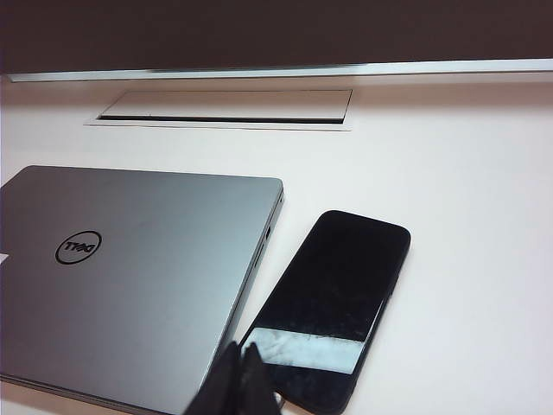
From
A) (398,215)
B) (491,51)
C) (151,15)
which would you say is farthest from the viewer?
(151,15)

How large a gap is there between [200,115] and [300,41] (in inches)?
6.95

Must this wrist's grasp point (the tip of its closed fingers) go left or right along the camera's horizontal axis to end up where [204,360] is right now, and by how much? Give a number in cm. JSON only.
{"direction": "left", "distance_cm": 4.1}

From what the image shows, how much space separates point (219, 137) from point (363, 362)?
0.34 m

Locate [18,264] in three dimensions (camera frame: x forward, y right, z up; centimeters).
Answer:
(34.6, -23.1, -5.1)

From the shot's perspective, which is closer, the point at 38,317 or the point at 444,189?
the point at 38,317

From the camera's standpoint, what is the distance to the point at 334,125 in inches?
19.32

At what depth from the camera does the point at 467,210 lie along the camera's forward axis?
1.147 feet

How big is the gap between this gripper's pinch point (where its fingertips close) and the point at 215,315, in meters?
0.19

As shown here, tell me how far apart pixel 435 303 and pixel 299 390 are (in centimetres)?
11.7

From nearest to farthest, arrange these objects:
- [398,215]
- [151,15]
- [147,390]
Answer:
[147,390] → [398,215] → [151,15]

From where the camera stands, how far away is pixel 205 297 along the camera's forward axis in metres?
0.29

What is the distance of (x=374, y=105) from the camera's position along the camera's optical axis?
51.6 cm

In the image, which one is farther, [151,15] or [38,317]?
[151,15]

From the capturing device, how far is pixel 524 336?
0.26 meters

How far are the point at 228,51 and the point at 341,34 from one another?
174 millimetres

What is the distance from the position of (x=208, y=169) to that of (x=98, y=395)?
0.26m

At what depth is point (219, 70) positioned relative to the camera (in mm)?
648

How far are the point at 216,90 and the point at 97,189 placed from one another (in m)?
0.28

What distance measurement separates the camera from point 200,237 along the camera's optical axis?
0.34 meters

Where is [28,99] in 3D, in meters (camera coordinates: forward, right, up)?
(0.695, -0.447, 0.188)

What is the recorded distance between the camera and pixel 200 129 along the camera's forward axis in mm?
530

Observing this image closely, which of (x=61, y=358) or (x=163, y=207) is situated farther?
(x=163, y=207)

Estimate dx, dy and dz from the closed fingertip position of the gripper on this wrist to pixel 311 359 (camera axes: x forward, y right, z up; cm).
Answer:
(16.0, 2.8, -6.2)

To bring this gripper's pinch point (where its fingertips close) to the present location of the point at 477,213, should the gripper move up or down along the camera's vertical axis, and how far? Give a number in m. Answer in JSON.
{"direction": "up", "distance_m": 0.030}

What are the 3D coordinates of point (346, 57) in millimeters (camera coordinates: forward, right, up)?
(561, 92, 212)

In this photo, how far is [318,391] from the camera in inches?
9.49
